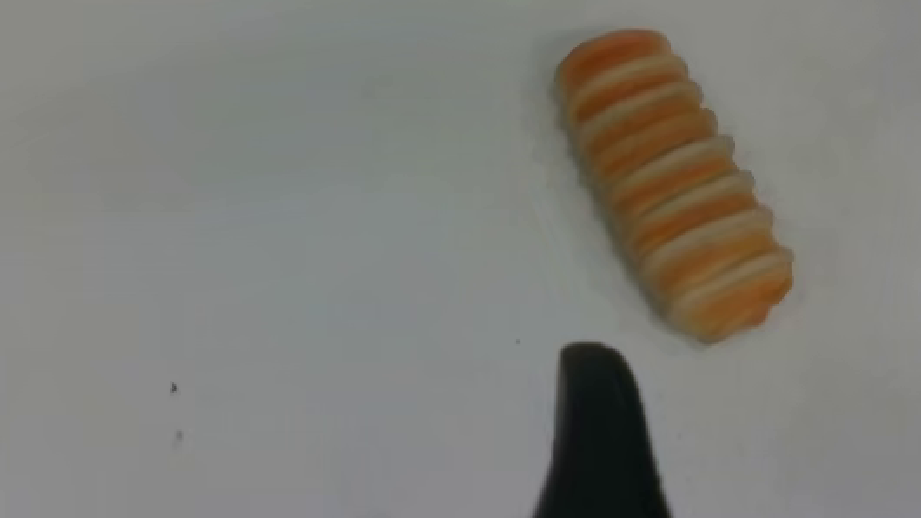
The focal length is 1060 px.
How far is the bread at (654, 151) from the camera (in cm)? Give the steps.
Real span ≈ 14.6 cm
Endpoints: (596, 39), (746, 325)
Apparent span = √((746 − 596)² + (325 − 39)²) = 323 px
Distance from the camera = focal length × real span / apparent span = 1060 × 14.6 / 323 = 47.9 cm
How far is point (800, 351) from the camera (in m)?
0.479
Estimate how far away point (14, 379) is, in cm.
47.6
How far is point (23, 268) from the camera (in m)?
0.494
